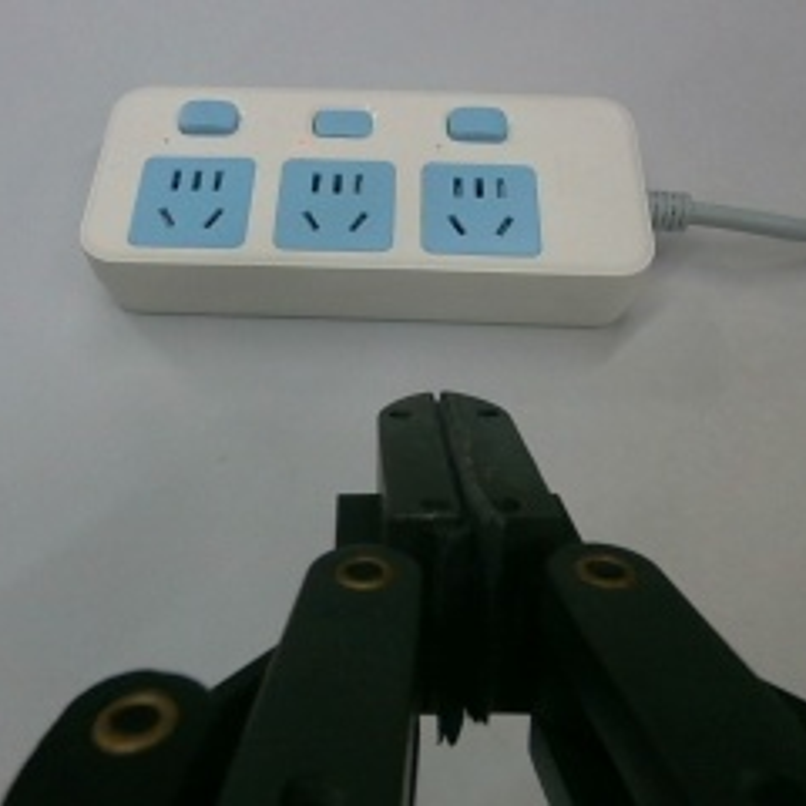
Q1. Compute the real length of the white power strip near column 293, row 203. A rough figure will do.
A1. Maybe 17 cm.

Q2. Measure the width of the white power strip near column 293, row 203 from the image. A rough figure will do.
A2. I'd say 7 cm.

